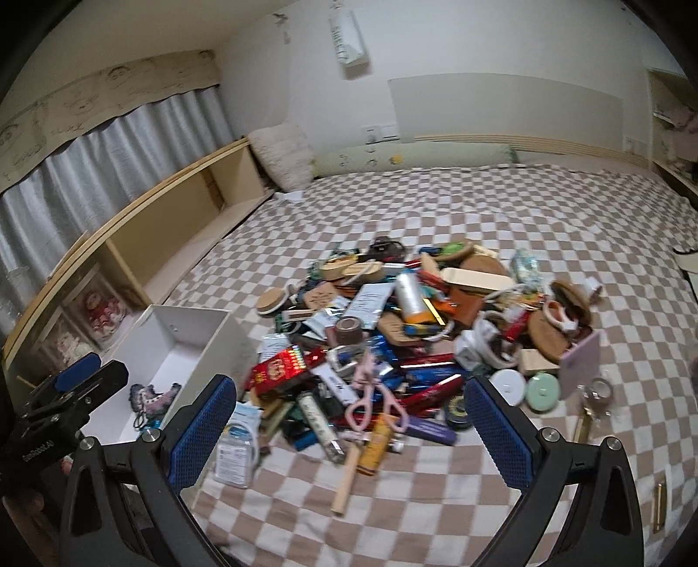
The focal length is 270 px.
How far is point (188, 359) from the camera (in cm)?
48.1
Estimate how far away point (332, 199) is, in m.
0.920
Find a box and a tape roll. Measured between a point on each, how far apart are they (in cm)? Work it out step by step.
Box: pixel (185, 345), depth ≈ 51.2 cm
Tape roll: pixel (347, 327), depth ≈ 39.0 cm
Gap across the image ≈ 36.8 cm
Depth gap = 51.2 - 39.0 = 12.2 cm
Total distance = sqrt(gap across the image^2 + depth gap^2) = sqrt(36.8^2 + 12.2^2) = 38.8 cm
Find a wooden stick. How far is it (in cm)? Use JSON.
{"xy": [340, 500], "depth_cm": 24.3}
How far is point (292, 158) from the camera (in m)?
1.004
